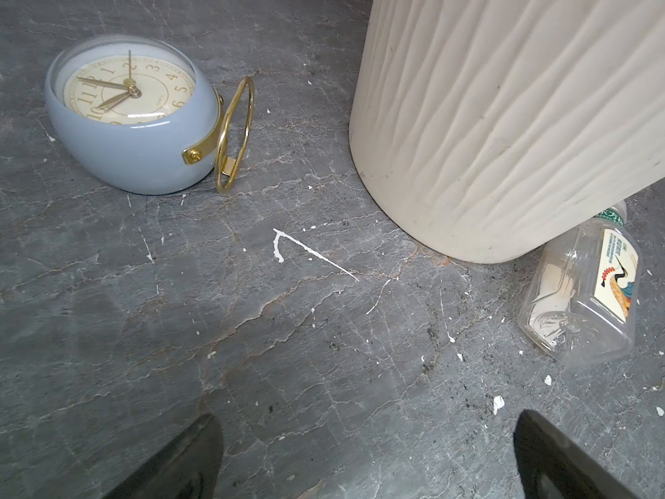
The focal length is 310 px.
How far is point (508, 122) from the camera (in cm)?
14.8
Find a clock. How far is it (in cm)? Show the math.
Pixel: (138, 112)
Opposite edges: (117, 187), (171, 46)
Size in pixels = sqrt((171 - 117)^2 + (187 - 46)^2) = 151 px
True size ≈ 9.0 cm
Distance = focal length * true size / size in pixels = 310 * 9.0 / 151 = 18.5 cm
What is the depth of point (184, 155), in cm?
18.2
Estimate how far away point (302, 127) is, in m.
0.27
